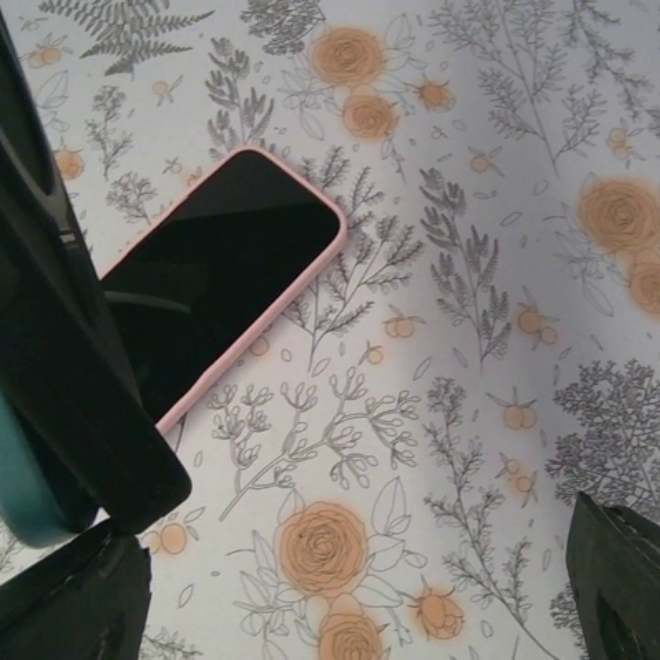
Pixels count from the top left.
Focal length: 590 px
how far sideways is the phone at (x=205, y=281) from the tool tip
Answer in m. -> Left 0.080 meters.
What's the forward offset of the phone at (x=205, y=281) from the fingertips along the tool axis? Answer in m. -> 0.189 meters.
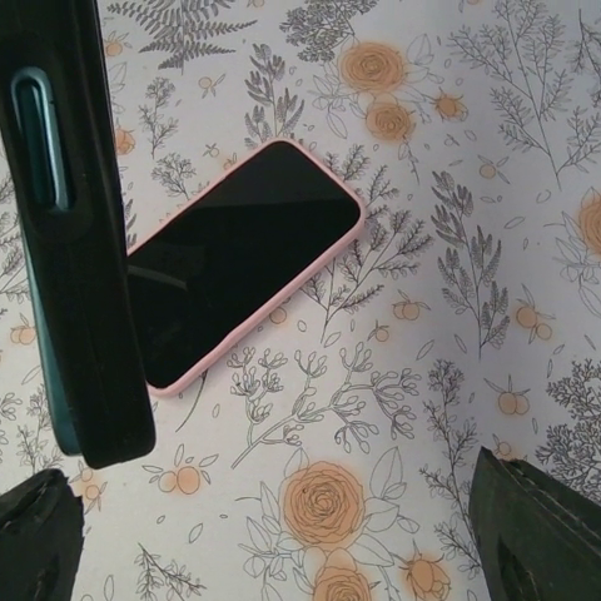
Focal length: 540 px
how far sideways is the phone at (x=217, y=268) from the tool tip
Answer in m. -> Left 0.038 meters.
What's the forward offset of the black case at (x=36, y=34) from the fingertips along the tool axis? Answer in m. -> 0.005 meters.
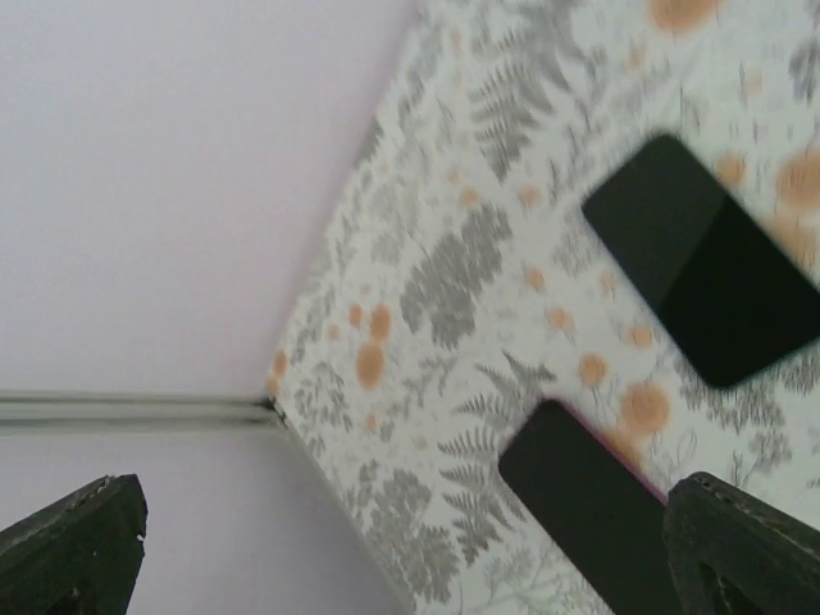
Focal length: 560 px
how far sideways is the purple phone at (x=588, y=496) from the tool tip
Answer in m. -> Right 0.114 meters.
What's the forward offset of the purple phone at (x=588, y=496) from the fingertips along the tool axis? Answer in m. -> 0.184 meters.
